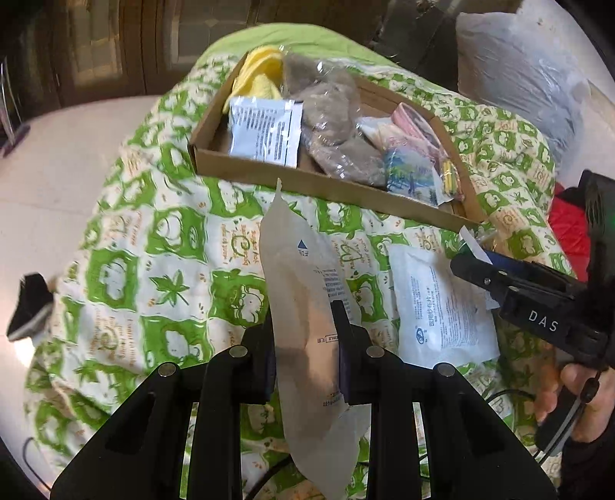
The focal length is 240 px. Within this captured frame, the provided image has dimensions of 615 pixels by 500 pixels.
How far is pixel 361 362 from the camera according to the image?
74 millimetres

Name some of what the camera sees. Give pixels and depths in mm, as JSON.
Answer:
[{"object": "cardboard tray", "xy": [330, 190], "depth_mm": 186}, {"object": "green-and-white quilt", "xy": [161, 246], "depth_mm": 142}, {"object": "white packet", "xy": [438, 307], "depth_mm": 184}, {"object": "long white paper pouch", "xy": [303, 292], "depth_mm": 100}]

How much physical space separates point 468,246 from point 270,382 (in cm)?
16.2

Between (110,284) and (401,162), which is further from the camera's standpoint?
(401,162)

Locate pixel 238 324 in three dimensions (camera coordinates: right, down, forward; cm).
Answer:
(-4.0, 4.6, 14.0)

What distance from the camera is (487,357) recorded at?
0.17 metres

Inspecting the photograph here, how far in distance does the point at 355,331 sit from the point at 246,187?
0.14m

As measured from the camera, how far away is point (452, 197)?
0.23 meters

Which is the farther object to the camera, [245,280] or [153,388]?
[245,280]

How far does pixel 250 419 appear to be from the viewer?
0.356 feet

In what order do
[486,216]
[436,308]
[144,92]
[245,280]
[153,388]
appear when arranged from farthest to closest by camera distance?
[144,92], [486,216], [436,308], [245,280], [153,388]

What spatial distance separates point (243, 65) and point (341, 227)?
0.20 meters

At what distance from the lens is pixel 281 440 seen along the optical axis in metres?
0.10

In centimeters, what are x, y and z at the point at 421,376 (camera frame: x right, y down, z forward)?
(4.1, 4.3, 6.6)

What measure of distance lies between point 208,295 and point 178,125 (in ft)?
0.53

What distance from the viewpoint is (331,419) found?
0.09m

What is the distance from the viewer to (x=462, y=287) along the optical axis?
8.04 inches

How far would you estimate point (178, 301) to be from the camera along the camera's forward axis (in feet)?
0.44
